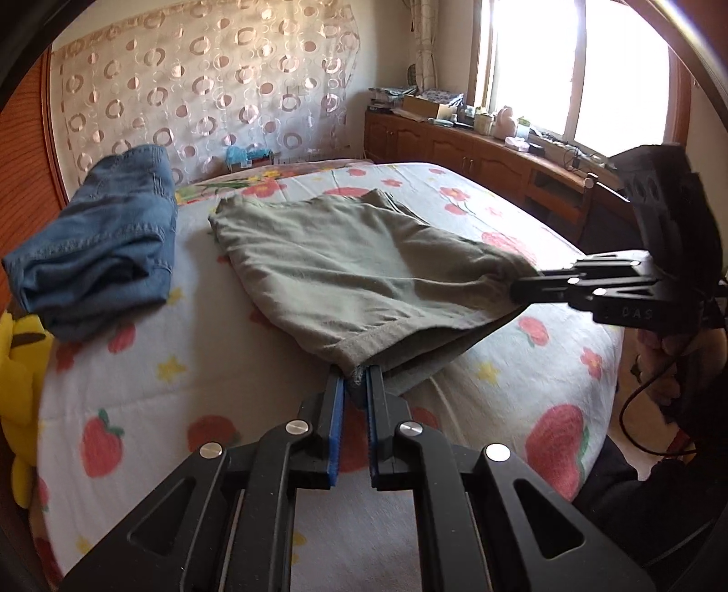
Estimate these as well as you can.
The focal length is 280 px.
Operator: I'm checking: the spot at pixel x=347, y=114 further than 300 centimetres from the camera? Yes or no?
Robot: no
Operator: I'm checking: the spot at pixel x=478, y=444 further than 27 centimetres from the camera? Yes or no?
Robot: no
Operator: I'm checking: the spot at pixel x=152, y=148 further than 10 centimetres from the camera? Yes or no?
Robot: yes
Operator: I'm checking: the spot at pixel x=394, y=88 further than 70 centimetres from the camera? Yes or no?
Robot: yes
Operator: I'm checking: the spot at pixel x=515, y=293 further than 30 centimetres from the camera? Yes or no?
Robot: no
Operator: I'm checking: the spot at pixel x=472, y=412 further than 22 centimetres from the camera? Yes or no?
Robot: no
